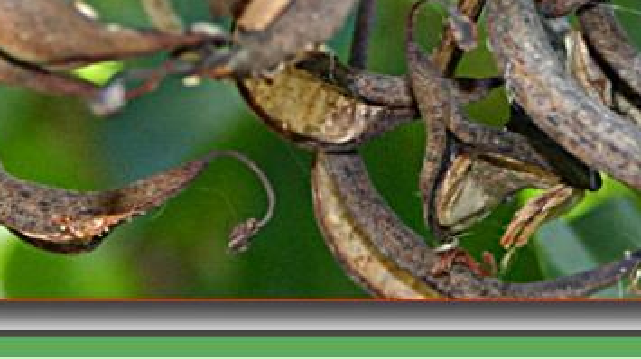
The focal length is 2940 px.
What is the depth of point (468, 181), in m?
0.502
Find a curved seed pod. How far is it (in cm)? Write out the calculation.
Pixel: (428, 266)
Opposite edges: (316, 219), (631, 276)
Apparent span = √((631 - 316)² + (276 - 219)²) = 320 px
True span ≈ 5.5 cm
Distance = focal length · true span / apparent span = 2940 · 5.5 / 320 = 50.5 cm
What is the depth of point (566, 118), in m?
0.479
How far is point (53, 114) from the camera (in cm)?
83.7
